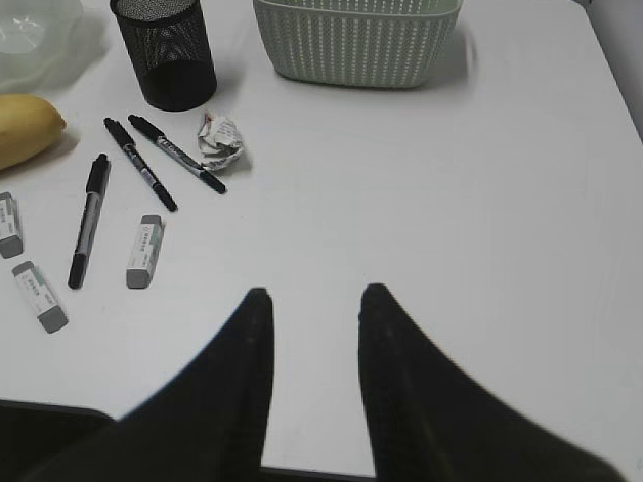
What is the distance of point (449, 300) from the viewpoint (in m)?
0.367

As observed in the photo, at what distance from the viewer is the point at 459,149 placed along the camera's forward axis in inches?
17.98

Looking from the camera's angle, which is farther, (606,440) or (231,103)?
(231,103)

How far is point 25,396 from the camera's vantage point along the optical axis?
333mm

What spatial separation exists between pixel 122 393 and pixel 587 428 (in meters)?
0.294

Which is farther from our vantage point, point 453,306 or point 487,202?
point 487,202

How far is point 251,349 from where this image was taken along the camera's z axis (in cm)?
8.9

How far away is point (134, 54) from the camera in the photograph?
1.493 feet

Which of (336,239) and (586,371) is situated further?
(336,239)

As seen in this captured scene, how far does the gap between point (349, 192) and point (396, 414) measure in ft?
1.152

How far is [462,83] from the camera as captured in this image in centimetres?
51.3

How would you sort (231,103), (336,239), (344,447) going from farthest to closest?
1. (231,103)
2. (336,239)
3. (344,447)

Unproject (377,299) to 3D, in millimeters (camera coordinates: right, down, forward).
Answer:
(12, 13, 111)

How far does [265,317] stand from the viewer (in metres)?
0.101

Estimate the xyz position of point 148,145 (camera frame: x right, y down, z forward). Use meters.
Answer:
(-0.159, -0.088, 0.463)

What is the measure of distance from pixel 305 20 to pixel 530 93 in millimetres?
236

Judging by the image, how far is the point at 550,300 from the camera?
36.7 cm

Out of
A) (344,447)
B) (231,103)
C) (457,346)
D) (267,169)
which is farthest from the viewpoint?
(231,103)

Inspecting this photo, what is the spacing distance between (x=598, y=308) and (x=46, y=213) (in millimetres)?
434

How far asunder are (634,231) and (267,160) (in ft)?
1.012

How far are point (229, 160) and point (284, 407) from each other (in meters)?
0.212

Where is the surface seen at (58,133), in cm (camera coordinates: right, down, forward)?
(-23.4, -9.6, 45.0)

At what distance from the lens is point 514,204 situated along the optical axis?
1.375ft
